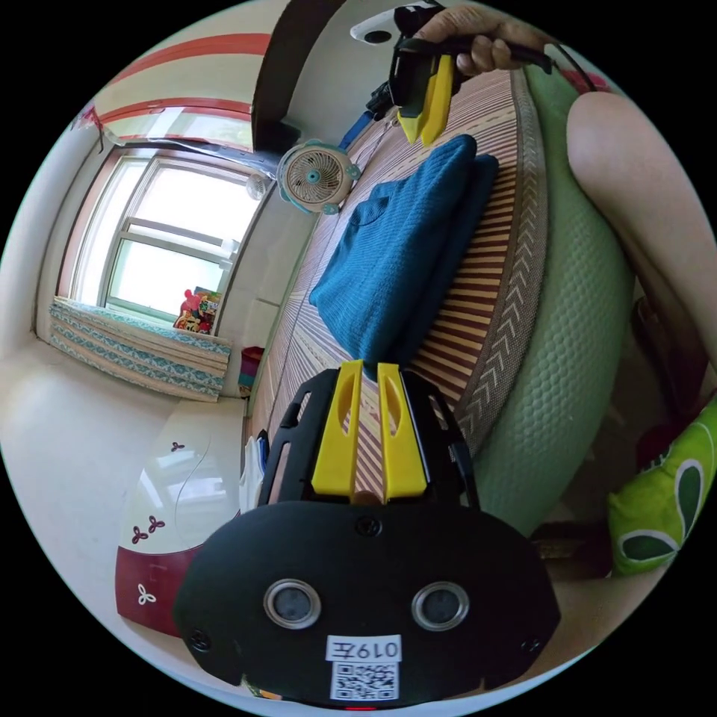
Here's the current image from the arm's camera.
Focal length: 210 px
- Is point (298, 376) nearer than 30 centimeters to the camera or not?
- no
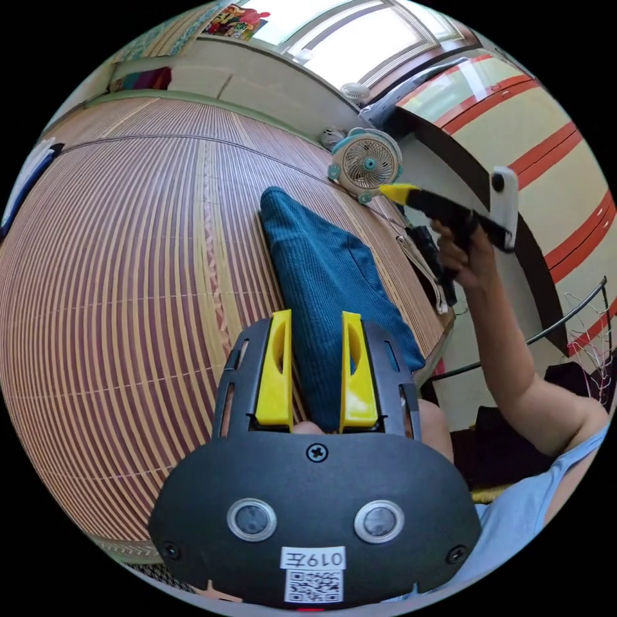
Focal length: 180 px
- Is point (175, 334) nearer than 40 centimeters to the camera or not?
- yes
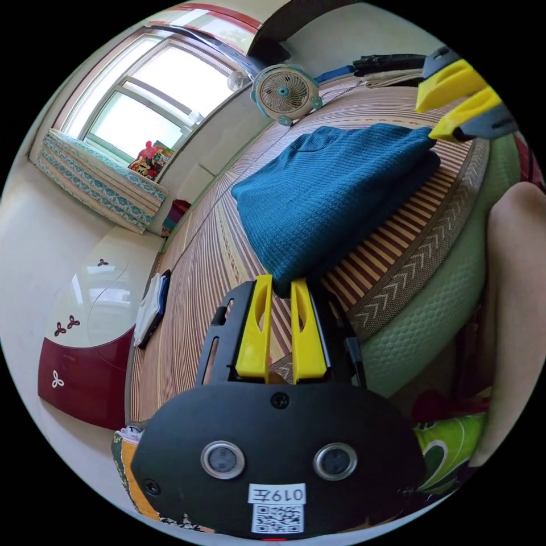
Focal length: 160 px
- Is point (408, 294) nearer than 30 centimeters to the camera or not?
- yes
